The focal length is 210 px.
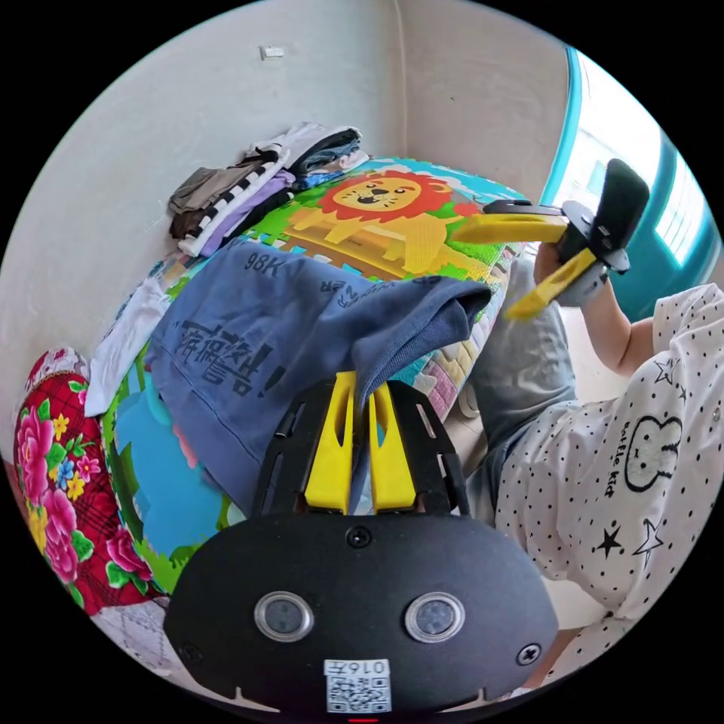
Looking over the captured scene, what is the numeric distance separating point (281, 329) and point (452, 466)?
28.7cm

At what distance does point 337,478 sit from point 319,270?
0.298 metres

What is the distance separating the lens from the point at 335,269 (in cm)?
29.8

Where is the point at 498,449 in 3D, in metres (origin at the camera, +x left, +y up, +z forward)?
(-0.307, -0.184, 0.407)

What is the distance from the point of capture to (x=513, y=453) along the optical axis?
34.6 centimetres

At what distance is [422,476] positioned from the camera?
6.6 cm

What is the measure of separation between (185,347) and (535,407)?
28.93 inches

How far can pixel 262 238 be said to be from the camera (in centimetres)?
46.1

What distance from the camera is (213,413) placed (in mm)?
258

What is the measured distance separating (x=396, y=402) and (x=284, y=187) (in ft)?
2.531

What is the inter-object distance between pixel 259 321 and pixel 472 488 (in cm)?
52.5

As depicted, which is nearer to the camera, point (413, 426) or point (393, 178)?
point (413, 426)

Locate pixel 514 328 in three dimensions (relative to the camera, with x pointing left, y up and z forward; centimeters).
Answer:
(-35.6, 9.4, 42.0)

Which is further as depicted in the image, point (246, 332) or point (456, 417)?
point (456, 417)

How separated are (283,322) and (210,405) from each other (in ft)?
0.545

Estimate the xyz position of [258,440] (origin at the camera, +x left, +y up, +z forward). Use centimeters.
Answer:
(13.5, -9.1, 24.4)

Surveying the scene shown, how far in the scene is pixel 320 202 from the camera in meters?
0.501

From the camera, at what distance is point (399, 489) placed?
62 mm

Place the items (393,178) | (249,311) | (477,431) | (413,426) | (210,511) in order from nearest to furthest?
(413,426) < (210,511) < (249,311) < (393,178) < (477,431)

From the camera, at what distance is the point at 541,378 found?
1.253ft

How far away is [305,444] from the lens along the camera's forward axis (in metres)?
0.077

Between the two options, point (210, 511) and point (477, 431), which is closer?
point (210, 511)

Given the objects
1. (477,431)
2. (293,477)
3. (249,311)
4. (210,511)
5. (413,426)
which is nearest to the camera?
(293,477)
